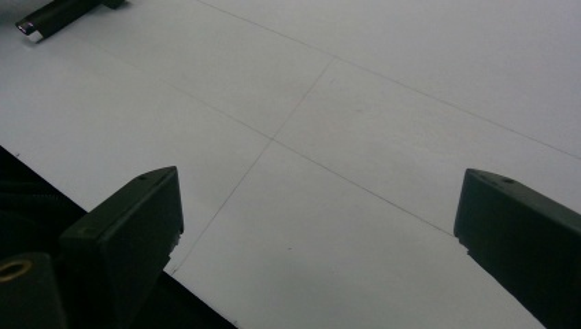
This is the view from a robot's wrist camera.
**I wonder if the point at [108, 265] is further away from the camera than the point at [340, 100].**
no

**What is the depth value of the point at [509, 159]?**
19.8 cm

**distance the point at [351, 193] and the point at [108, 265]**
15.3 cm

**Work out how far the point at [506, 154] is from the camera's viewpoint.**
20.0 cm

